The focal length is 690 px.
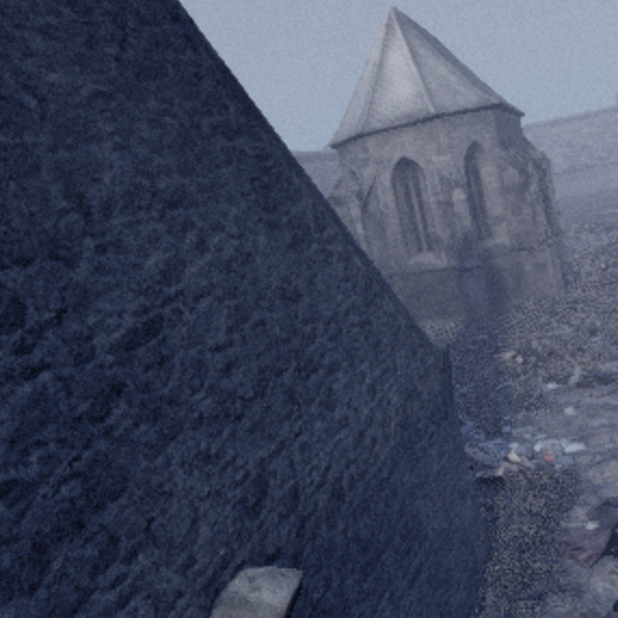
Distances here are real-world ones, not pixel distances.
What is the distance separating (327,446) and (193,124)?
3016 millimetres

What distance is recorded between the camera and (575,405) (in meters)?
15.2

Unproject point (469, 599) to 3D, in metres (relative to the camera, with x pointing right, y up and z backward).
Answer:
(2.04, -3.52, -9.05)

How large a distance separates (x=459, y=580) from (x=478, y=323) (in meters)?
15.2

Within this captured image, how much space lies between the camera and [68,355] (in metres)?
3.82

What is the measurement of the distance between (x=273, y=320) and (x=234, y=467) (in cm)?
121

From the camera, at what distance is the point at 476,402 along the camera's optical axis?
16.2 m

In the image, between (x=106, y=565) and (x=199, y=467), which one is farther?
(x=199, y=467)

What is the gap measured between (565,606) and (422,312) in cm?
1640

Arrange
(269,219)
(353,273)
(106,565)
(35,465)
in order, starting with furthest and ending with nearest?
(353,273) > (269,219) > (106,565) > (35,465)

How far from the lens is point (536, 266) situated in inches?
966

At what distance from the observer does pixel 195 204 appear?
4912 millimetres

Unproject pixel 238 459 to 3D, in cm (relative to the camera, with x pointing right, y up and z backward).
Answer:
(-47, -101, -509)

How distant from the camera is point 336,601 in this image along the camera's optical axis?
243 inches

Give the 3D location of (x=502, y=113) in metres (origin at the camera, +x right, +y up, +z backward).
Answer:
(7.86, 8.00, -26.68)

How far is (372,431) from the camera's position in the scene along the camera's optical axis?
7.18 m

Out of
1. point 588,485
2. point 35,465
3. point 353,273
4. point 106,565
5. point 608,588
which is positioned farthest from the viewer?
point 588,485

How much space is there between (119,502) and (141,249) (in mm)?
1462

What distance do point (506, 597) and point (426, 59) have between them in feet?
66.1

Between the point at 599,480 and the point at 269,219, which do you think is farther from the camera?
the point at 599,480

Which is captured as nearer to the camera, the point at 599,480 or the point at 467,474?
the point at 467,474

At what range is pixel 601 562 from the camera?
9.62m

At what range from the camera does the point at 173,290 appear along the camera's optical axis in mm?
4621
